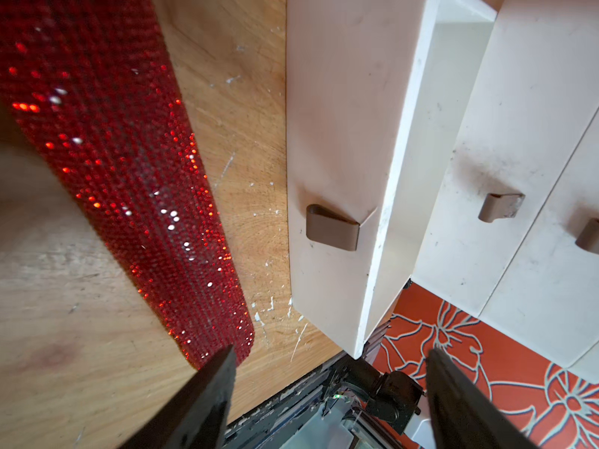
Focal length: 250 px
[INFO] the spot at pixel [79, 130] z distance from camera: 89 millimeters
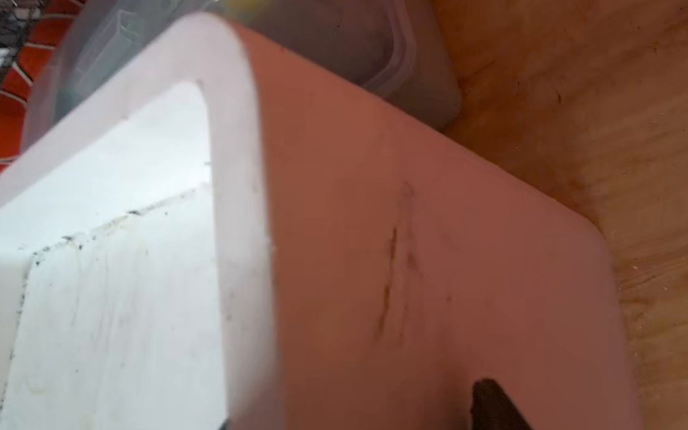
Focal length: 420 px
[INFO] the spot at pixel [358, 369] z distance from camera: 77 millimeters
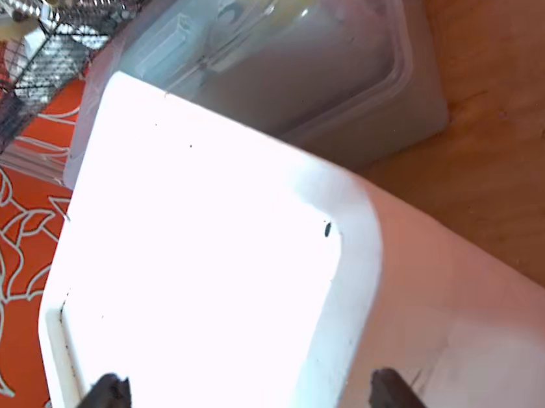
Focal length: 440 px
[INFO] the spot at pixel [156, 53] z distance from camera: 450 millimeters
